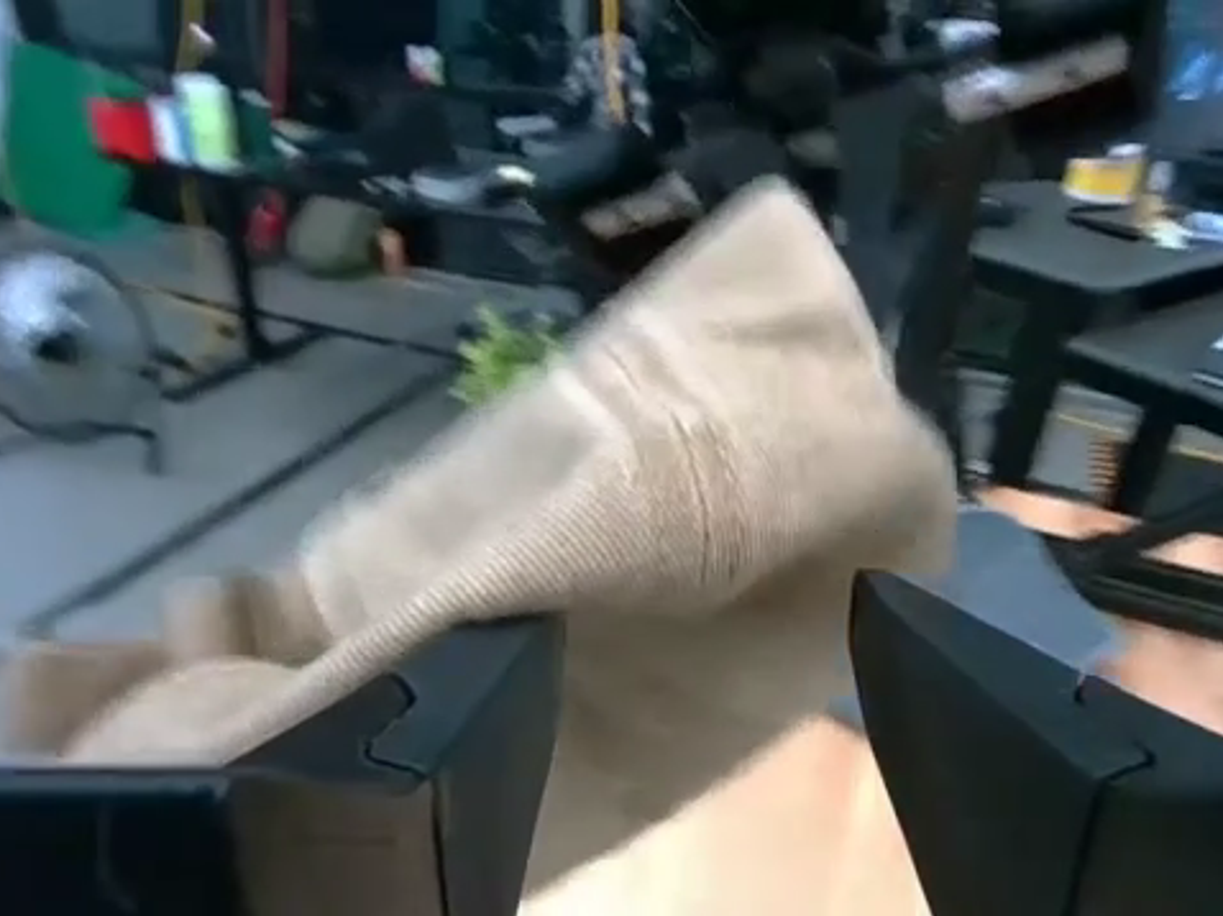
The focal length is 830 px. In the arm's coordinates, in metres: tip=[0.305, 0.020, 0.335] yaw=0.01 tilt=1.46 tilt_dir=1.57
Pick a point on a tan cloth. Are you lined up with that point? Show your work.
Tan cloth: pixel (712, 464)
Spot straight below the gripper: (713, 615)
Gap right in the image ~ -0.003 m
Gap up in the image ~ 0.004 m
Image right, in the arm's axes = (cos(yaw), sin(yaw)) = (cos(0.01), sin(0.01)) = (1.000, 0.010)
Image up, in the arm's axes = (-sin(yaw), cos(yaw)) = (-0.010, 1.000)
Move = gap right * image right + gap up * image up = -0.003 * (1.000, 0.010) + 0.004 * (-0.010, 1.000) = (-0.003, 0.004) m
Target = tip + move = (0.305, 0.020) + (-0.003, 0.004) = (0.302, 0.024) m
Length of the move = sqrt((-0.003)**2 + 0.004**2) = 0.005 m
Lined up (within 0.02 m)? 0.005 < 0.02, so yes
